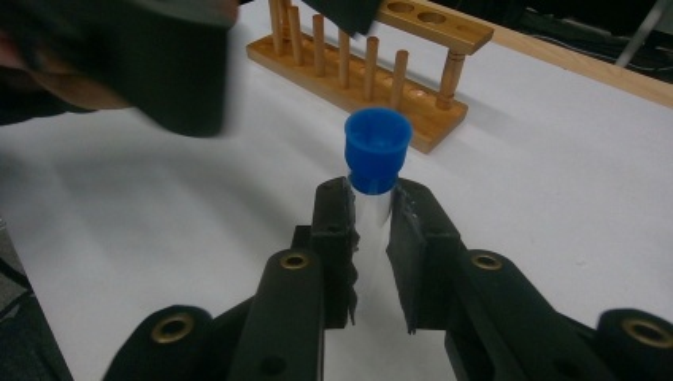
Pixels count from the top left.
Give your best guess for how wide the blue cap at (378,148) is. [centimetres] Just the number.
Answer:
1.2
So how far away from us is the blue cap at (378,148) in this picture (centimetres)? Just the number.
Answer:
7.1
